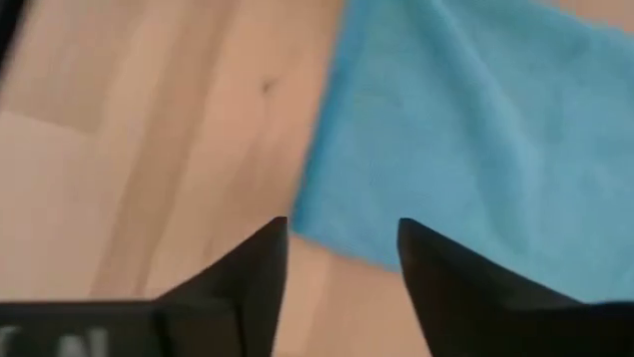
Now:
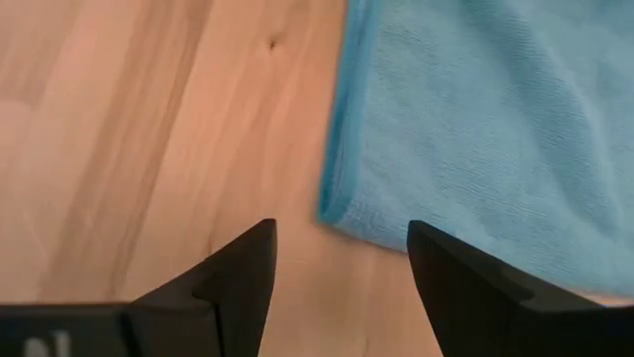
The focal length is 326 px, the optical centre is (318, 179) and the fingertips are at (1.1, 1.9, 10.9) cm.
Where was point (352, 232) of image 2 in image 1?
[314, 241]
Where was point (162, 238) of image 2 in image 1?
[178, 238]
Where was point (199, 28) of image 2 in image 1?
[212, 74]
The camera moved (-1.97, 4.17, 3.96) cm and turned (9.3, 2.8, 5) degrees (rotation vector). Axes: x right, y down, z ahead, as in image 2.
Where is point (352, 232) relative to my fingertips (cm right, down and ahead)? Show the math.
In image 1: (314, 241)
Lens distortion: small
Without the rotation = (314, 241) rotated by (-9.3, -2.8, -5) degrees = (306, 299)
Parallax in y = 299 - 232 = 67 px
Pixels from centre = 299 - 179 = 120 px
Depth = (focal length * move down - pixels from centre * move ahead) / parallax = (326 * 4.17 - 120 * 3.96) / 67 = (1359.42 - 475.2) / 67 = 884.22 / 67 = 13.2 cm
Right of the camera = (x - centre x) * depth / focal length = (352 - 318) * 13.2 / 326 = 1.4 cm
Down from the camera = (y - centre y) * depth / focal length = (232 - 179) * 13.2 / 326 = 2.1 cm
Offset = (right, down, depth) - fingertips = (1.4, 2.1, 13.2) - (1.1, 1.9, 10.9) = (0.3, 0.2, 2.3) cm
Would closing now pinch that exact spot? no
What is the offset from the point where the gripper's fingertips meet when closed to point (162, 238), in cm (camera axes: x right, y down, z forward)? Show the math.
In image 1: (178, 238)
Lens distortion: small
Without the rotation = (178, 238) rotated by (-9.3, -2.8, -5) degrees = (160, 311)
Parallax in y = 311 - 238 = 73 px
Pixels from centre = 311 - 179 = 132 px
Depth = (focal length * move down - pixels from centre * move ahead) / parallax = (326 * 4.17 - 132 * 3.96) / 73 = (1359.42 - 522.72) / 73 = 836.7 / 73 = 11.5 cm
Right of the camera = (x - centre x) * depth / focal length = (162 - 318) * 11.5 / 326 = -5.5 cm
Down from the camera = (y - centre y) * depth / focal length = (238 - 179) * 11.5 / 326 = 2.1 cm
Offset = (right, down, depth) - fingertips = (-5.5, 2.1, 11.5) - (1.1, 1.9, 10.9) = (-6.6, 0.2, 0.6) cm
Would closing now pinch that exact spot? no
